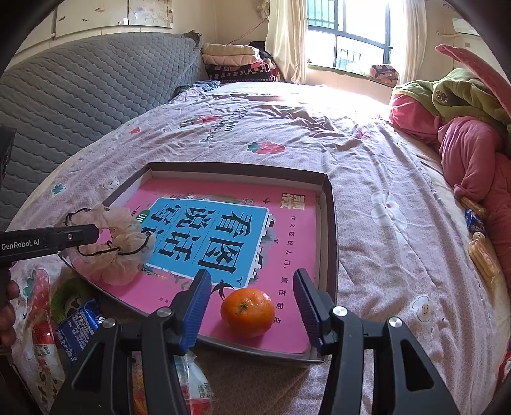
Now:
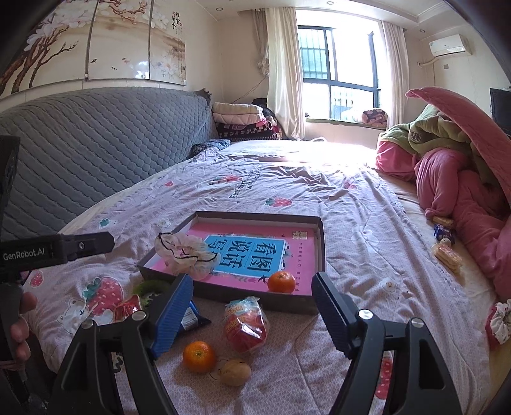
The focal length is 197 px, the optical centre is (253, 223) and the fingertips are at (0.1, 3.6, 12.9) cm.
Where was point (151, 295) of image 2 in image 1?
[73, 301]
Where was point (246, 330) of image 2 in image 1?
out of view
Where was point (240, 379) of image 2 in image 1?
out of view
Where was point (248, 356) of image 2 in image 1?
out of view
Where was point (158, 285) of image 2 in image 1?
[77, 286]
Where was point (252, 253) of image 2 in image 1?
[212, 233]
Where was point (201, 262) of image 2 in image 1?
[124, 255]
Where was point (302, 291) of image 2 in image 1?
[286, 322]
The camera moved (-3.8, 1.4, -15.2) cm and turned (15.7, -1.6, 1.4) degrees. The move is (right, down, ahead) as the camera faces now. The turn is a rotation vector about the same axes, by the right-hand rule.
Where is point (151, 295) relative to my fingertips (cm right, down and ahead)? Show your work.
Match in image 1: (73, 301)
Lens distortion: too large to triangulate
Depth by eye ≈ 26.6 cm
Right of the camera ≈ -16.2 cm
Down from the camera ≈ 11.5 cm
Offset = (right, down, depth) − fingertips = (-16.2, 11.5, 26.6) − (0.1, 3.6, 12.9) = (-16.3, 7.9, 13.7) cm
Between the fingers? no
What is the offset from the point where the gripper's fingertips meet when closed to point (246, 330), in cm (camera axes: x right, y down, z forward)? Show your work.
Match in image 1: out of view, so can't triangulate
Depth by eye ≈ 17.1 cm
Right of the camera ≈ -0.7 cm
Down from the camera ≈ 10.5 cm
Offset = (right, down, depth) − fingertips = (-0.7, 10.5, 17.1) − (0.1, 3.6, 12.9) = (-0.8, 6.9, 4.2) cm
Between the fingers? no
